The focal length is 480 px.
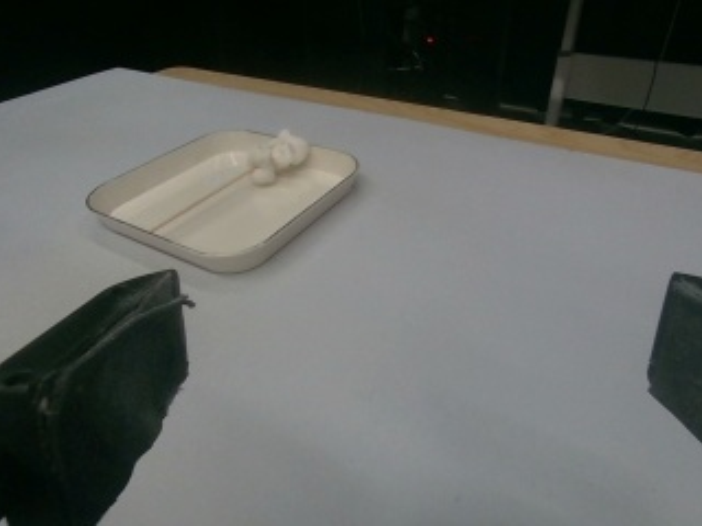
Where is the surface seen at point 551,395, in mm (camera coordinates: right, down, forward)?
(87, 57, 202)

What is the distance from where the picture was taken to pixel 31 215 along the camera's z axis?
350 millimetres

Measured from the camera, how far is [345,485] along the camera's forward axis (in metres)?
0.177

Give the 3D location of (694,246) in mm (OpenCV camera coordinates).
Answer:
(209, -10, 280)

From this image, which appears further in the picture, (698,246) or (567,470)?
(698,246)

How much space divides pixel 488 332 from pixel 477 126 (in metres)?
0.321

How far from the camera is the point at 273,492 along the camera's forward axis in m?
0.176

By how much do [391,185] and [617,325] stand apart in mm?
187

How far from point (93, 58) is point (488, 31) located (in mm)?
1236

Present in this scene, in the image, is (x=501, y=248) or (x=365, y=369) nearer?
(x=365, y=369)

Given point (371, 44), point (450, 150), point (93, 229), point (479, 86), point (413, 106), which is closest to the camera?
point (93, 229)

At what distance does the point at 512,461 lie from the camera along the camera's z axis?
0.591 feet

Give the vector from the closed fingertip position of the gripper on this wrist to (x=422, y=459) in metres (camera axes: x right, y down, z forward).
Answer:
(0.015, 0.069, 0.071)

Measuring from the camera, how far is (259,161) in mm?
372

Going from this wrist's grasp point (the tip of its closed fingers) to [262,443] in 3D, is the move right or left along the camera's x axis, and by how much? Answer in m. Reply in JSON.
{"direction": "left", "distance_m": 0.048}

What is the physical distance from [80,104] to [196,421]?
1.600 ft

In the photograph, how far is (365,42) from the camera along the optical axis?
5.415 ft

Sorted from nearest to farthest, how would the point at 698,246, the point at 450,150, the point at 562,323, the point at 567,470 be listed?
the point at 567,470 < the point at 562,323 < the point at 698,246 < the point at 450,150

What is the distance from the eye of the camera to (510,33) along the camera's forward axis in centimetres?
158.4

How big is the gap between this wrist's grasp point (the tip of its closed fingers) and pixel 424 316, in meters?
0.138

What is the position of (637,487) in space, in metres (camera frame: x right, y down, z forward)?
(0.104, 0.082, 0.169)

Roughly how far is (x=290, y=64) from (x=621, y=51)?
3.484 ft

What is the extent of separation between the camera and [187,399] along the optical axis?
0.696 ft

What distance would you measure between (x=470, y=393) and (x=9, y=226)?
1.077 ft

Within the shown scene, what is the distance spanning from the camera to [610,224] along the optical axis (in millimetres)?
303

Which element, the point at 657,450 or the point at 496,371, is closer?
the point at 657,450

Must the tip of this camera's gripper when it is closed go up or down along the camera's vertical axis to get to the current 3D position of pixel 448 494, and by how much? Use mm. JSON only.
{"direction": "down", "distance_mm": 78}
